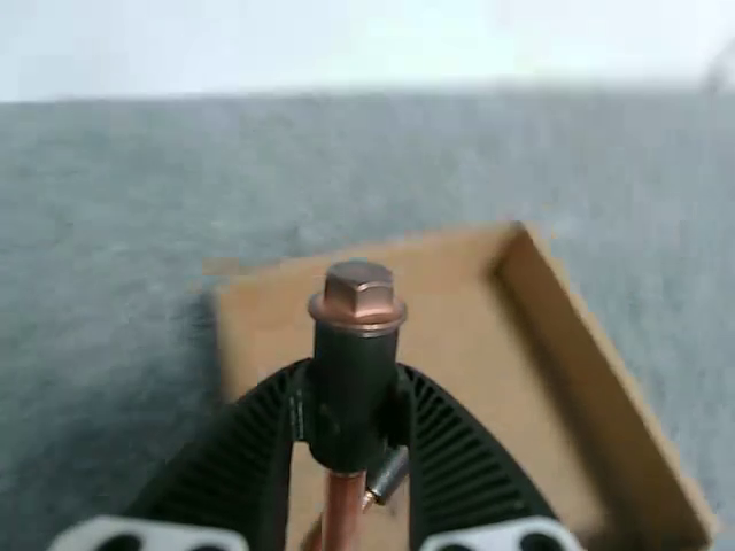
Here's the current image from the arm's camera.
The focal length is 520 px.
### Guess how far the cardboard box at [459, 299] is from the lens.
About 27.6 centimeters

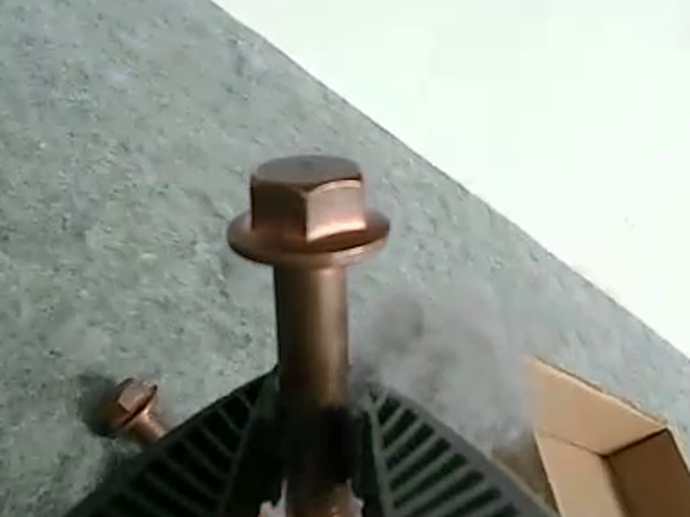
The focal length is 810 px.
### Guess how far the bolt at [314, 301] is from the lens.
About 11.5 centimeters

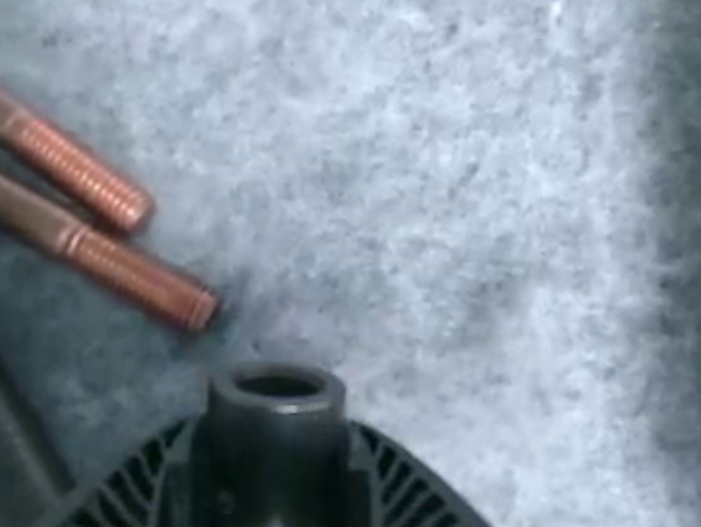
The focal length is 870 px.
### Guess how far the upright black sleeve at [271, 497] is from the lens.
About 11.3 centimeters

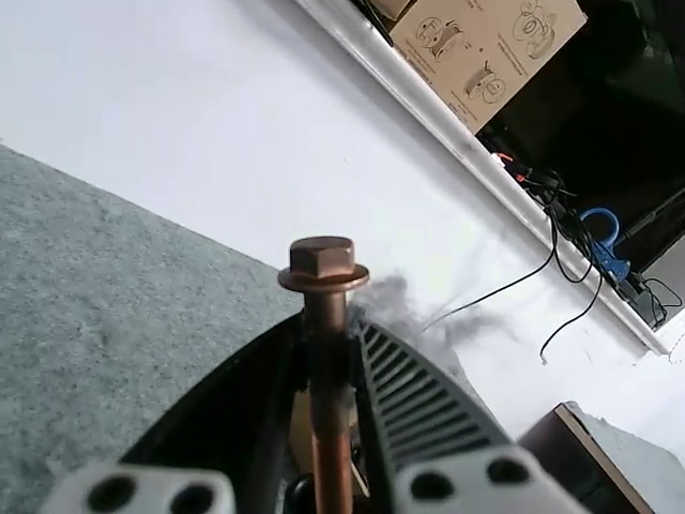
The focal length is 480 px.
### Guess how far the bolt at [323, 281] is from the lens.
About 11.9 centimeters

